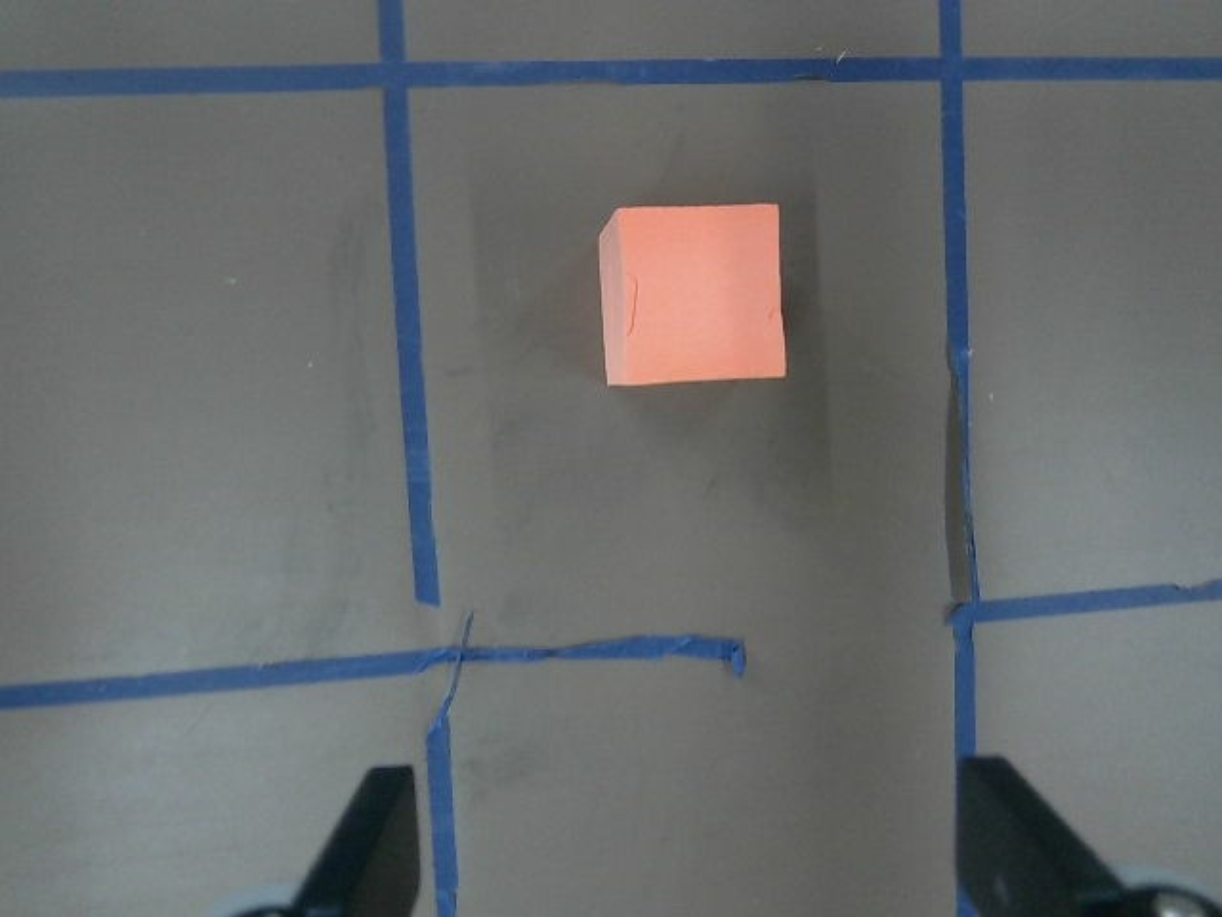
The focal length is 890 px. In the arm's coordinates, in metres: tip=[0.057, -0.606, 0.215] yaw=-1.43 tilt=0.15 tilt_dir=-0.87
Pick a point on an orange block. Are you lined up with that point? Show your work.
Orange block: pixel (690, 276)
Where the gripper would land: (582, 586)
Error right in the picture ≈ 0.036 m
Error up in the picture ≈ 0.119 m
Picture right, in the arm's axes = (cos(yaw), sin(yaw)) = (cos(-1.43), sin(-1.43)) = (0.140, -0.990)
Picture up, in the arm's axes = (-sin(yaw), cos(yaw)) = (0.990, 0.140)
Move = error right · picture right + error up · picture up = 0.036 · (0.140, -0.990) + 0.119 · (0.990, 0.140) = (0.123, -0.019) m
Goal = tip + move = (0.057, -0.606) + (0.123, -0.019) = (0.180, -0.625) m
Length of the move = √(0.123² + (-0.019)²) = 0.124 m
Lined up (within 0.02 m)? 0.124 ≥ 0.02, so no
